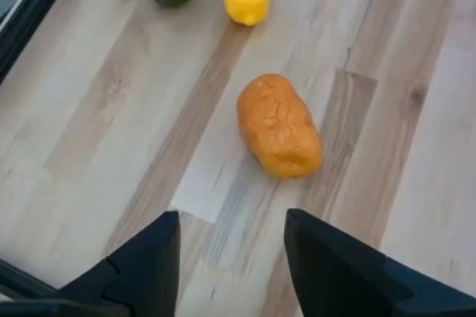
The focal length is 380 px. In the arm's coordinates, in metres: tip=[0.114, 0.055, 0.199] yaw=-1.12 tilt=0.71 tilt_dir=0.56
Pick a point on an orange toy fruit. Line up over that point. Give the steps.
Orange toy fruit: pixel (280, 135)
Going straight down, the gripper lands at: (235, 275)
Error right in the picture ≈ 0.039 m
Error up in the picture ≈ 0.101 m
Picture right, in the arm's axes = (cos(yaw), sin(yaw)) = (cos(-1.12), sin(-1.12)) = (0.436, -0.900)
Picture up, in the arm's axes = (-sin(yaw), cos(yaw)) = (0.900, 0.436)
Move = error right * picture right + error up * picture up = 0.039 * (0.436, -0.900) + 0.101 * (0.900, 0.436) = (0.108, 0.009) m
Goal = tip + move = (0.114, 0.055) + (0.108, 0.009) = (0.222, 0.064) m
Length of the move = sqrt(0.108^2 + 0.009^2) = 0.108 m
Lined up already (within 0.02 m)? 0.108 >= 0.02, so no
